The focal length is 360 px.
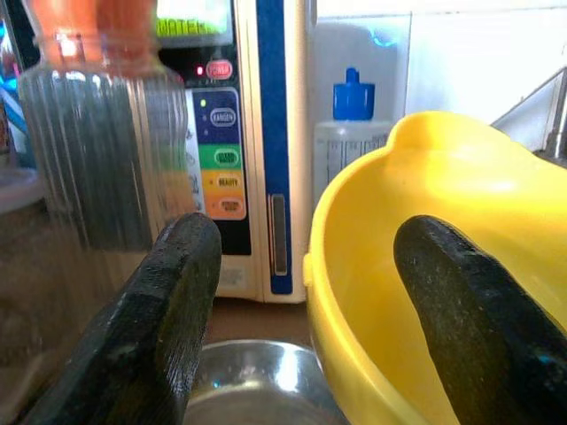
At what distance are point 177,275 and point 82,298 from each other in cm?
21.5

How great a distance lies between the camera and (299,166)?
0.870 ft

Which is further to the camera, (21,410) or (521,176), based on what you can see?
(21,410)

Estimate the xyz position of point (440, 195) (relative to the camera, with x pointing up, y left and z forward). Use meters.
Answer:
(0.007, -0.065, 0.149)

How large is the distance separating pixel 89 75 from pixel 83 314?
160mm

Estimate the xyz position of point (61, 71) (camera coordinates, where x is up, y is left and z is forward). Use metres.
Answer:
(0.077, 0.121, 0.191)

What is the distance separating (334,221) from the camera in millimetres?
107

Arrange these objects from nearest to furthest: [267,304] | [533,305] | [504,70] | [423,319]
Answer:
1. [533,305]
2. [423,319]
3. [267,304]
4. [504,70]

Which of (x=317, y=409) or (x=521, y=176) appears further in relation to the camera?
(x=317, y=409)

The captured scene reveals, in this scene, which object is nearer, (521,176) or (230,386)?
(521,176)

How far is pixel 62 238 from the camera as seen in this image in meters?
0.226

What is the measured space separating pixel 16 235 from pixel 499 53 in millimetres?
473

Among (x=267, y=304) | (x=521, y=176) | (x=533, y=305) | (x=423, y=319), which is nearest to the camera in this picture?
(x=533, y=305)

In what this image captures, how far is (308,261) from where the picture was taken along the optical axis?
8.8cm

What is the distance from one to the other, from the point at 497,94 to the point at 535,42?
0.061 metres

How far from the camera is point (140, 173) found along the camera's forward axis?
0.223 metres

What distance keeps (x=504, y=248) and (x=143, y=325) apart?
0.456 ft

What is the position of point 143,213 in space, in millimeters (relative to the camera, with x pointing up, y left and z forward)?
(-1, 93, 233)

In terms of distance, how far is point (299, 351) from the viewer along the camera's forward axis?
0.234 meters

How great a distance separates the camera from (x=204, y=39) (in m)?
0.244

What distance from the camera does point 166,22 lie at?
24.5cm

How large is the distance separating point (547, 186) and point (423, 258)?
0.255 feet

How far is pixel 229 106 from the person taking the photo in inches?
10.06
